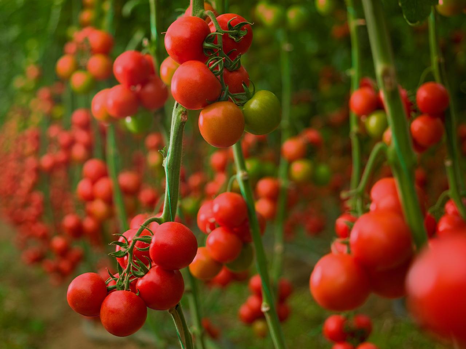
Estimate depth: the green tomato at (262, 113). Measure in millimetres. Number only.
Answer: 765
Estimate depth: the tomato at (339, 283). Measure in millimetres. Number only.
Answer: 657
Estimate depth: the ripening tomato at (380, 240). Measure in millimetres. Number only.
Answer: 624
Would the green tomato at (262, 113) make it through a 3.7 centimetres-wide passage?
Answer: No
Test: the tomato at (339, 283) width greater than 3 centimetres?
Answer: Yes
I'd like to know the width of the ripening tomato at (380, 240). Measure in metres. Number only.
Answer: 0.065
